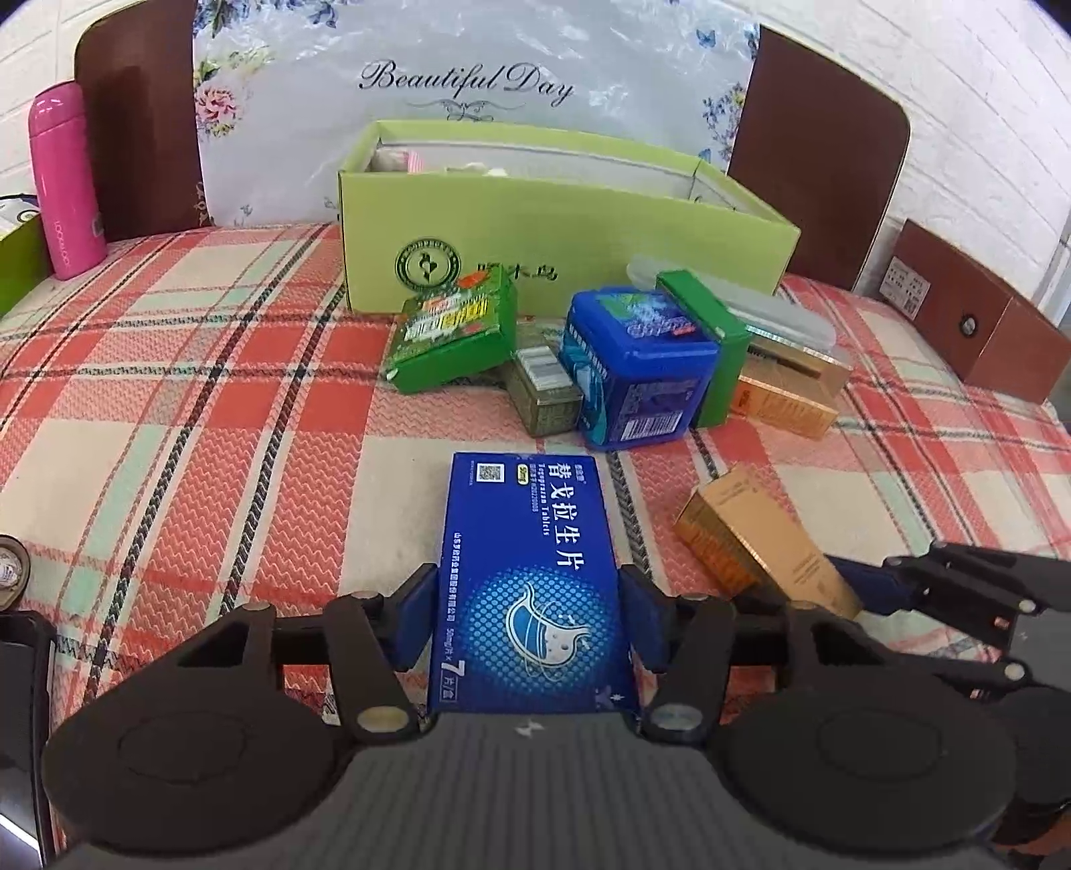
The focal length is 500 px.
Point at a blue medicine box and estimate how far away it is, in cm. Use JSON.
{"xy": [641, 363], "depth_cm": 19.1}
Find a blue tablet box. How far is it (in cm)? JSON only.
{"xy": [529, 632], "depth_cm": 12.8}
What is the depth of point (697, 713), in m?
0.060
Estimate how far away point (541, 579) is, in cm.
14.0
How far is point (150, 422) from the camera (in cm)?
19.6
